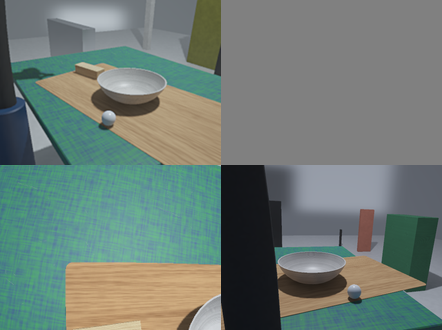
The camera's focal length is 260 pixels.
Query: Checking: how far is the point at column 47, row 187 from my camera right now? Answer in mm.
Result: 497
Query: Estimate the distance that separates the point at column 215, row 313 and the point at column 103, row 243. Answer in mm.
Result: 248
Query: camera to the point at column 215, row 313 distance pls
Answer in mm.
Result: 458
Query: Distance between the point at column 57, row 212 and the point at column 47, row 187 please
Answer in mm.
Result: 56
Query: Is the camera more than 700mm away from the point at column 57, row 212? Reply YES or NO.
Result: NO
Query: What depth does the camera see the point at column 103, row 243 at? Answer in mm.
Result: 480
